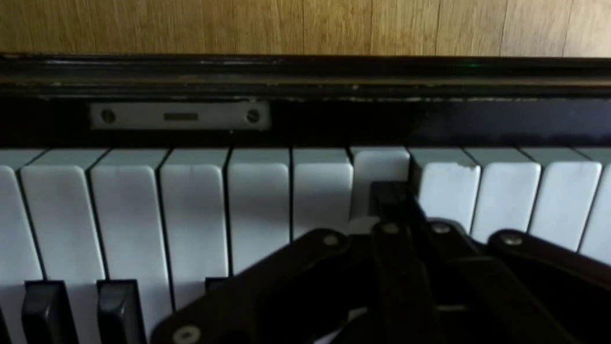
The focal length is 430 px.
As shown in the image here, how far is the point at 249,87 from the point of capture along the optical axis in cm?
16.8

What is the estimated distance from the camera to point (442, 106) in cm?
16.9

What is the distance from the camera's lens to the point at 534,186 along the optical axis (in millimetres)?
162

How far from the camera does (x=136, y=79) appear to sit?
172 millimetres

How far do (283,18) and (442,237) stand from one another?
30.57 inches

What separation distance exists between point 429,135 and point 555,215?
0.189ft

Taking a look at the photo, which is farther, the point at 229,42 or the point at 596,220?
the point at 229,42

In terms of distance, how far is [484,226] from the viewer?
0.168 metres

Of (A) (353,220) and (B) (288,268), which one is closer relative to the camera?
(B) (288,268)

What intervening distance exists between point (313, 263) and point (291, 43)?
2.588ft

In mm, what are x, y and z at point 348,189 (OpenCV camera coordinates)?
(16, 6, 159)

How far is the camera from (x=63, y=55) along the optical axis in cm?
20.1

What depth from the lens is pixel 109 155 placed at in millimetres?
162

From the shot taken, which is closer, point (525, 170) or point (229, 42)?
point (525, 170)

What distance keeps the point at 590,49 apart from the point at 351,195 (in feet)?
3.176

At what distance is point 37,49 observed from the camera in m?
0.814

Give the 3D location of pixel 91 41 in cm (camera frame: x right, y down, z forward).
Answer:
(-40.8, -24.8, 81.3)

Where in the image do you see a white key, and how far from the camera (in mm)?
(379, 168), 163 mm
